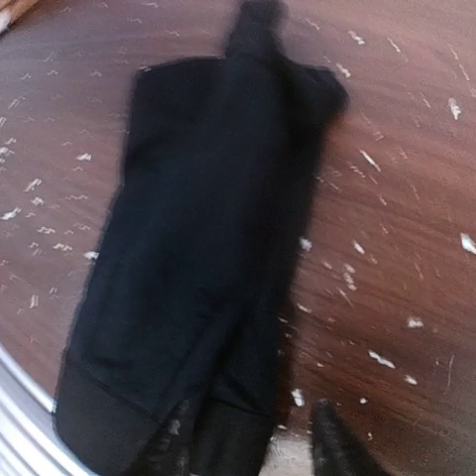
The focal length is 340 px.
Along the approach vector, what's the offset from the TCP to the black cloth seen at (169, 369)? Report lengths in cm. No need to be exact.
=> Around 4 cm.
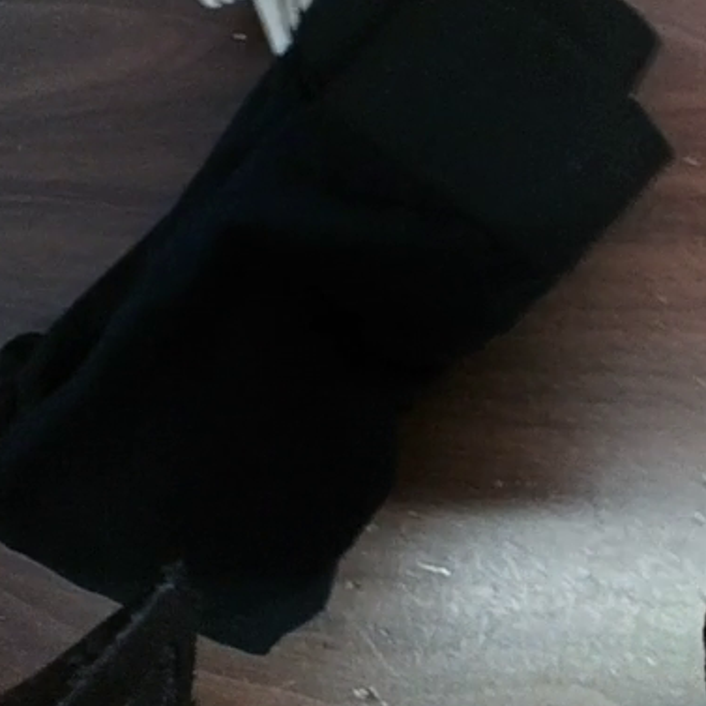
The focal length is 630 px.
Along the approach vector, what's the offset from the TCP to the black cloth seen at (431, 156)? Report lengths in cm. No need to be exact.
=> Around 5 cm.
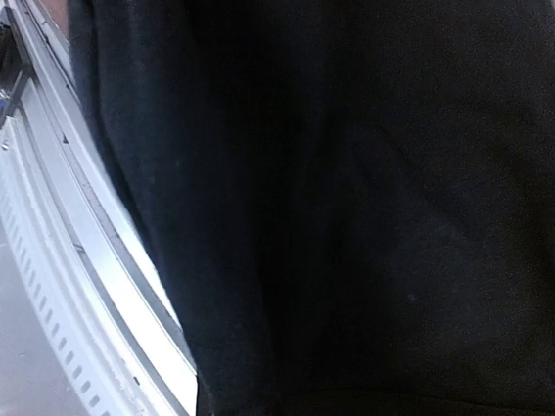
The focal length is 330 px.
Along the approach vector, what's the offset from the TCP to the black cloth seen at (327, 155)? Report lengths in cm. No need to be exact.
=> Around 4 cm.
